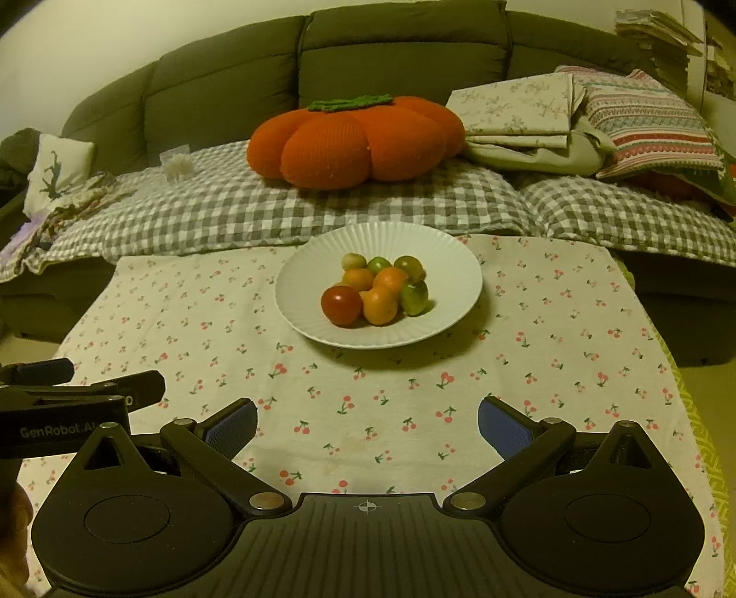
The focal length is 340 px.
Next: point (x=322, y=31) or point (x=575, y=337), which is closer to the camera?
Point (x=575, y=337) is in front.
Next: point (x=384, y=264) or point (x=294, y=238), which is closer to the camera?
Point (x=384, y=264) is in front.
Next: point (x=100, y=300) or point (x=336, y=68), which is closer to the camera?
Point (x=100, y=300) is in front.
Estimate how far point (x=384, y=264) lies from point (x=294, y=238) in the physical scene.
About 15.9 centimetres, straight-line.
